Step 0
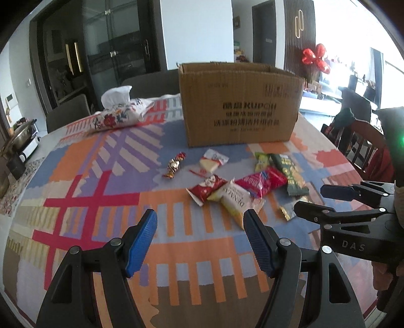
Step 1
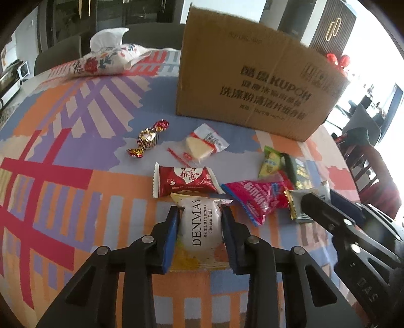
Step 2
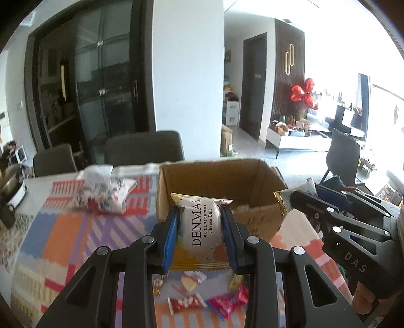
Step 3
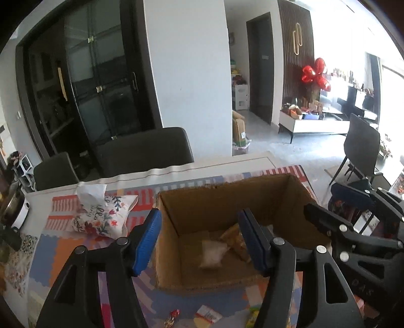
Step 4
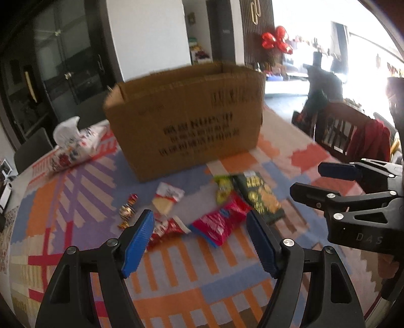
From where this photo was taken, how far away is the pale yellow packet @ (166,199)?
21.8 cm

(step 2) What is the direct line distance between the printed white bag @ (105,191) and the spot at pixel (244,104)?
336.7 cm

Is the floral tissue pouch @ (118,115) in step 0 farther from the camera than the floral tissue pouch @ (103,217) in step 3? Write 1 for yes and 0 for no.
1

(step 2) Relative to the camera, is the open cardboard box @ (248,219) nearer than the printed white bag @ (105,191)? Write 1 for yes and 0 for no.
1

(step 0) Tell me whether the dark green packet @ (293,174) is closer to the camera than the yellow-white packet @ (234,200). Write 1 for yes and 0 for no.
0

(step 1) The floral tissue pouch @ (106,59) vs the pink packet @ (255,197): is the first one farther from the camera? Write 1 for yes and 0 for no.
1

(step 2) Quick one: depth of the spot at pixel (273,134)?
212.9 cm

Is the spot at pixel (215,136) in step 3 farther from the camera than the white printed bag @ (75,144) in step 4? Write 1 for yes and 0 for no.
1

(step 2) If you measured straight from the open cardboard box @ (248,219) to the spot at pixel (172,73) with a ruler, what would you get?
122.3 cm

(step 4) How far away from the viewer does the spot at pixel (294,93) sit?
216.1 cm

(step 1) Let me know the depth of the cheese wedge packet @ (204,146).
16.9 cm

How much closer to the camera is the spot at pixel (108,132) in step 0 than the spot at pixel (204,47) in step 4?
233.6 cm

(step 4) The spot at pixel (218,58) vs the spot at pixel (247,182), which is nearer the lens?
the spot at pixel (247,182)

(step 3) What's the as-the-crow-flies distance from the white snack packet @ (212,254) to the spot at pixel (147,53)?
120.5 cm

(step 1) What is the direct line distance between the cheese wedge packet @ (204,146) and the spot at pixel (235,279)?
13.8 cm

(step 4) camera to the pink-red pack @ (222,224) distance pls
16.8 cm

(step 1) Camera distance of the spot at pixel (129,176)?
14.5 cm

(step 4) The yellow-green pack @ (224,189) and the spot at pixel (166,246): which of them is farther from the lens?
the yellow-green pack @ (224,189)

